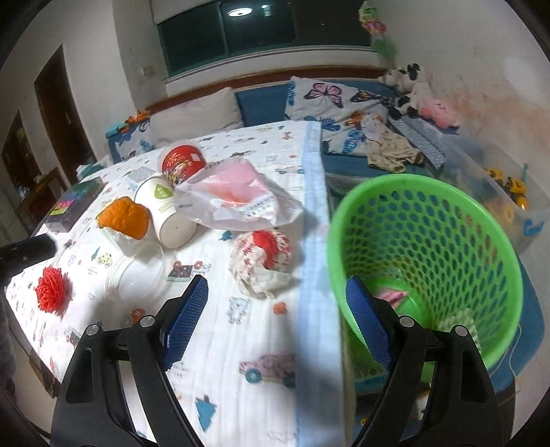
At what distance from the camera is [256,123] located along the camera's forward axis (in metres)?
1.20

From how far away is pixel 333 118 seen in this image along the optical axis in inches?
39.77

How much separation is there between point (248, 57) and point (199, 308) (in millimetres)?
2072

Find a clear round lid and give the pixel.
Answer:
(137, 272)

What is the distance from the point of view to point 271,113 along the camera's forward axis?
115.8cm

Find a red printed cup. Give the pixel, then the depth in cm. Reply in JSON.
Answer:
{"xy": [182, 162], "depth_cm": 28.1}

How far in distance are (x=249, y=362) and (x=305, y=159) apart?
1.056ft

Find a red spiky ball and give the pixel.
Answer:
(53,289)

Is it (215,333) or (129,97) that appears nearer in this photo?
(215,333)

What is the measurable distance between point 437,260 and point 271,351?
32.5cm

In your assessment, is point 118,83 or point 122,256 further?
point 118,83

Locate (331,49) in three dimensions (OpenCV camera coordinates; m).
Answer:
(0.495, -1.542, 1.356)

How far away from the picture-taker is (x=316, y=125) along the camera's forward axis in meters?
0.49

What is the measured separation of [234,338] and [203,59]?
7.659ft

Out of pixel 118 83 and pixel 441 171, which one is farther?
pixel 118 83

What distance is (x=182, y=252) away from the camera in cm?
24.2

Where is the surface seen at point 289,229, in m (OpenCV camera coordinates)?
(0.017, 0.006, 0.243)

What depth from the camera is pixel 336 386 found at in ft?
0.38

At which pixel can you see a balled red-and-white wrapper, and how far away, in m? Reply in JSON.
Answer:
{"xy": [263, 261], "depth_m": 0.166}

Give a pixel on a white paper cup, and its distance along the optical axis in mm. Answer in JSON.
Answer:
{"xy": [165, 210], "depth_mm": 221}

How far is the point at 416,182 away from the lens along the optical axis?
0.26 meters

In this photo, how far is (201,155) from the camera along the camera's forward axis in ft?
1.04

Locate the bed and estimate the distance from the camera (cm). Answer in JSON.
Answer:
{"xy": [241, 344], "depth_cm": 15.3}
